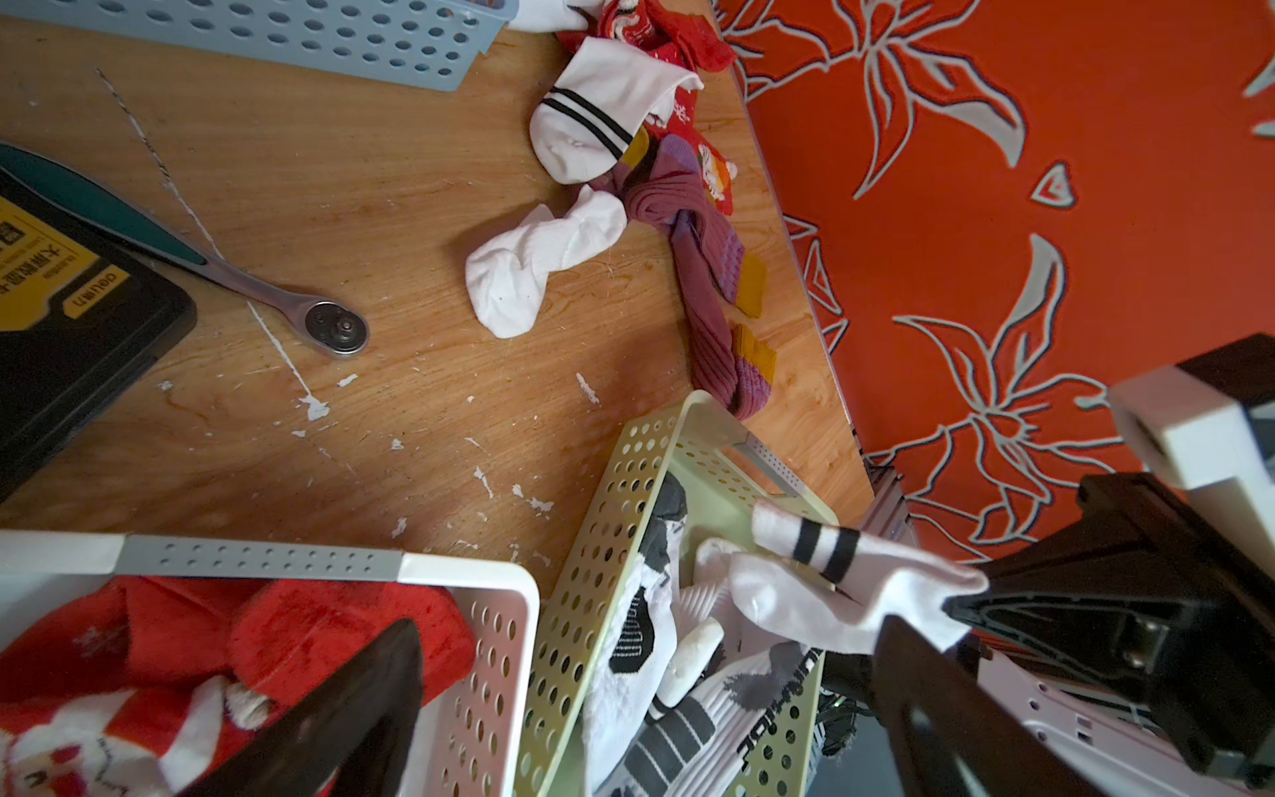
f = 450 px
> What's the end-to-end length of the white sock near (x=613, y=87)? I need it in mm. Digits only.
117
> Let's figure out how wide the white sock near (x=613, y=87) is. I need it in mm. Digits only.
76
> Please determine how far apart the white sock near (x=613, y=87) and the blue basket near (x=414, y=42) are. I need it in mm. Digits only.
141
